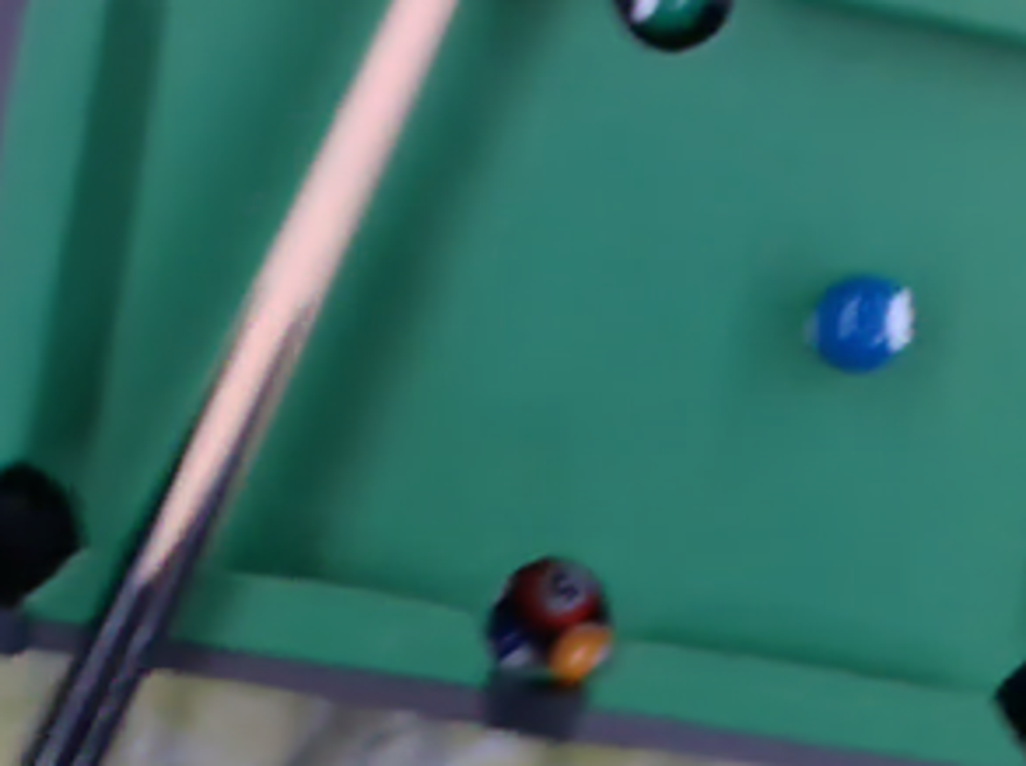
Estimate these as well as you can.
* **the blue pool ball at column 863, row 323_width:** 2.5 centimeters
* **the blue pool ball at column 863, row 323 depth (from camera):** 41.3 centimeters
